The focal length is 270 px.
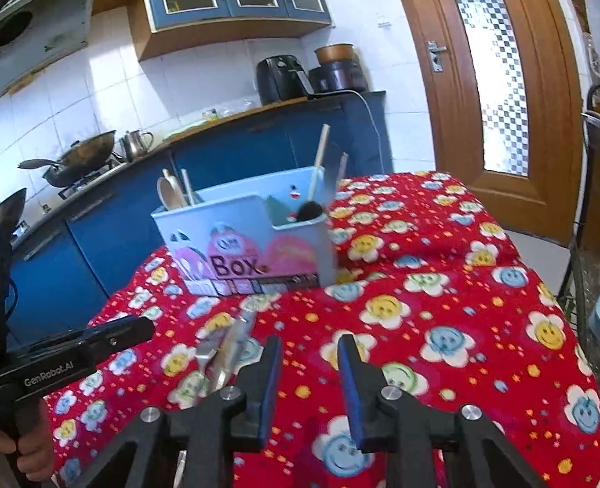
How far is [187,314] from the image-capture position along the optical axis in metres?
0.281

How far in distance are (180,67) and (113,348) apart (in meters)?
1.460

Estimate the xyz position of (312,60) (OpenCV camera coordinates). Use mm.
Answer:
(76, -1276, 1559)

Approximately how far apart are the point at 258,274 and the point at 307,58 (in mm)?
1873

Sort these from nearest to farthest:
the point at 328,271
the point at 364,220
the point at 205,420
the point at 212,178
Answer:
the point at 205,420 < the point at 328,271 < the point at 364,220 < the point at 212,178

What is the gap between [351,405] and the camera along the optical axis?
0.078m

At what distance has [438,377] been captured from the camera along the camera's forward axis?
14.0 centimetres

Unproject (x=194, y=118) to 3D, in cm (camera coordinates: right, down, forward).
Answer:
(-54.4, -65.9, 121.5)

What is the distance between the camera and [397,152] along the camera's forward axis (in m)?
1.530

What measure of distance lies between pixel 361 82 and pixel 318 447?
5.353 feet

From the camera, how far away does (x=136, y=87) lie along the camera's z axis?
967mm

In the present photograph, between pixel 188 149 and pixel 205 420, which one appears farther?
pixel 188 149

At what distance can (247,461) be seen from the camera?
0.123m

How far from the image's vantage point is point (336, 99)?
1157mm

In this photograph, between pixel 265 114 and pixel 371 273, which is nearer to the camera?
pixel 371 273

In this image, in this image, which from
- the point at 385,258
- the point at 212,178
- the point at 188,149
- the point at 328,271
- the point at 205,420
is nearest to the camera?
the point at 205,420

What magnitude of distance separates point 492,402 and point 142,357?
0.313 metres

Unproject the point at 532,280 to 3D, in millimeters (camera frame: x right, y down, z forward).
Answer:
(215, 26, 179)

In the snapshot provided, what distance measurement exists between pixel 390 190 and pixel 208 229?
1.023 feet

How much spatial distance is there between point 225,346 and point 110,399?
14.5 cm

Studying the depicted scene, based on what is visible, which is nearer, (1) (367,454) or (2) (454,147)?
(1) (367,454)

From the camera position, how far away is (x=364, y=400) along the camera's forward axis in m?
0.073

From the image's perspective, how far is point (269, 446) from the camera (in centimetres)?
13.1
